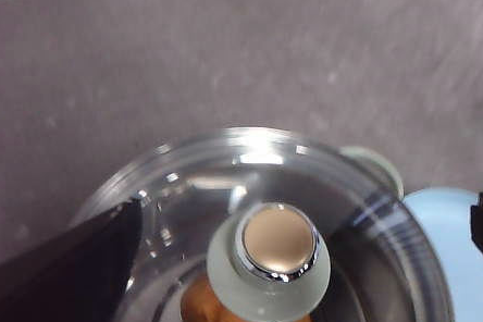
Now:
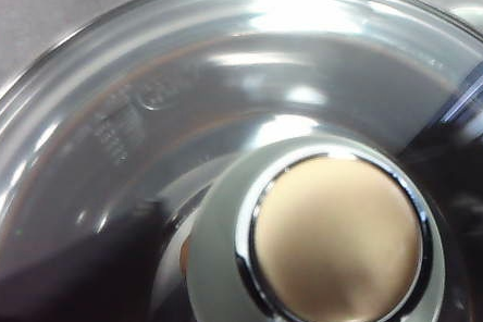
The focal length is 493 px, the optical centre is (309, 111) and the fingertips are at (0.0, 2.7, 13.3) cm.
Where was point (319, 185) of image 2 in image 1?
[269, 219]
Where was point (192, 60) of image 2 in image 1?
[188, 182]
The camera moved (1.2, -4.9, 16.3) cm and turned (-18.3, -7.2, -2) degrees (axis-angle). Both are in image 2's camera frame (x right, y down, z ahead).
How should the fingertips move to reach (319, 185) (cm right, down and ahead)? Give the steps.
In image 1: (269, 219)
Lens distortion: small
Without the rotation = (269, 219) rotated by (18.3, 7.2, 2) degrees = (331, 59)
Parallax in y = 59 − 185 = -126 px
Pixels from centre = 59 − 111 = -52 px
Depth = (focal length × move down − pixels from centre × move ahead) / parallax = (493 × (-4.9) − (-52) × 16.3) / (-126) = (-2415.7 − (-847.6)) / (-126) = -1568.1 / (-126) = 12.4 cm
Right of the camera = (x − centre x) × depth / focal length = (319 − 309) × 12.4 / 493 = 0.3 cm
Down from the camera = (y − centre y) × depth / focal length = (185 − 111) × 12.4 / 493 = 1.9 cm
Offset = (right, down, depth) − fingertips = (0.3, 1.9, 12.4) − (0.0, 2.7, 13.3) = (0.3, -0.8, -0.9) cm
Between the fingers? maybe
